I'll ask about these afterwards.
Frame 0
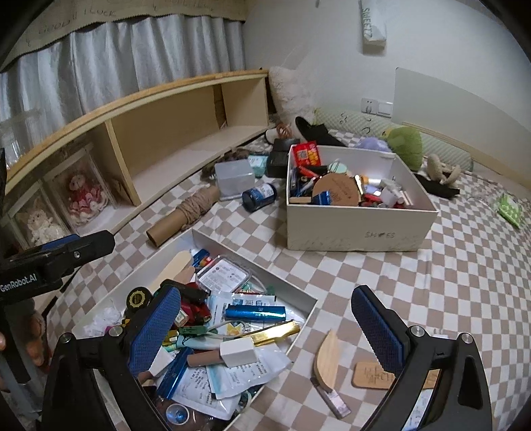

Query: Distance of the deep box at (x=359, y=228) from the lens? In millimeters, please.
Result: 353 mm.
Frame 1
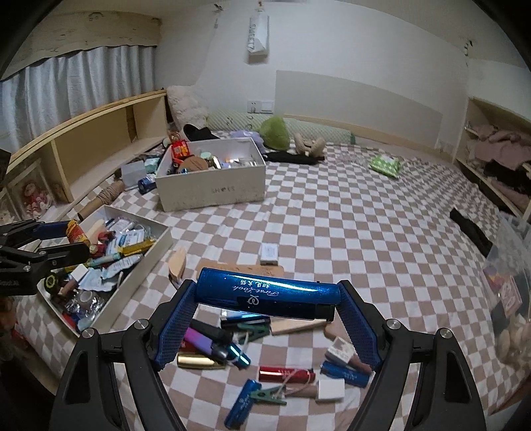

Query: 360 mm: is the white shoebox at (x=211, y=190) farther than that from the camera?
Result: Yes.
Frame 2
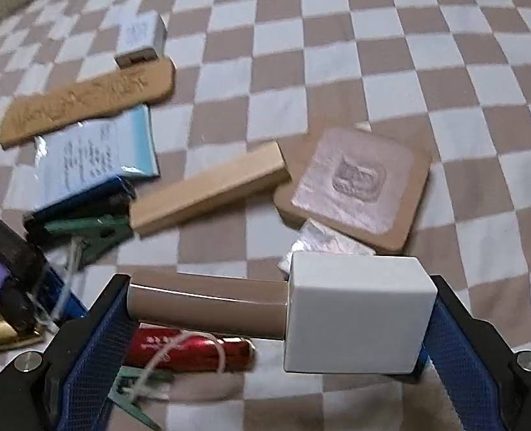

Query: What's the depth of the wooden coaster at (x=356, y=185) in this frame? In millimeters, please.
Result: 207 mm.
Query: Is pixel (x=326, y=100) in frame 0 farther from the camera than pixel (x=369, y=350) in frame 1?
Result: Yes.
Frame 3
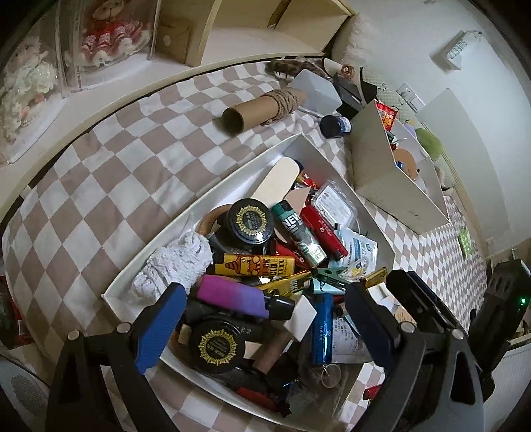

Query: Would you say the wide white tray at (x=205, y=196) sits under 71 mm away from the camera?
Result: No.
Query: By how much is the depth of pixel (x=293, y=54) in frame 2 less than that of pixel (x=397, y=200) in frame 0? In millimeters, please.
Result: 143 mm.
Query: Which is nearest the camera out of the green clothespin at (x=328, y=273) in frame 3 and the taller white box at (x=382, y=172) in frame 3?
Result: The green clothespin.
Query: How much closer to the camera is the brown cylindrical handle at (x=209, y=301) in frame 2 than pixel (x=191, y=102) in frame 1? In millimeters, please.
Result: 824 mm.
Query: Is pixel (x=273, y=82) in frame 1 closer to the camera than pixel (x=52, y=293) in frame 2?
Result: No.
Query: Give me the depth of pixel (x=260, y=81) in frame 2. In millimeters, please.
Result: 265 mm.
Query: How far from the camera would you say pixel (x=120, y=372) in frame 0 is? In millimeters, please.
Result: 42 mm.
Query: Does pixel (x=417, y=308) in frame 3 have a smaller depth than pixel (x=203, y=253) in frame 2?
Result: Yes.
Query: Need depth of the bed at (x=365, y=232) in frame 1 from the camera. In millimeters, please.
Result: 493 mm.
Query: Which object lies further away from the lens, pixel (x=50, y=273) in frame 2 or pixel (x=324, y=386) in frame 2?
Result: Pixel (x=50, y=273) in frame 2.
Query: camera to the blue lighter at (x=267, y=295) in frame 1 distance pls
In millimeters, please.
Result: 101 mm.
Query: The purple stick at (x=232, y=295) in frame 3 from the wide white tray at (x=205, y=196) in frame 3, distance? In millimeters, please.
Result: 87 mm.
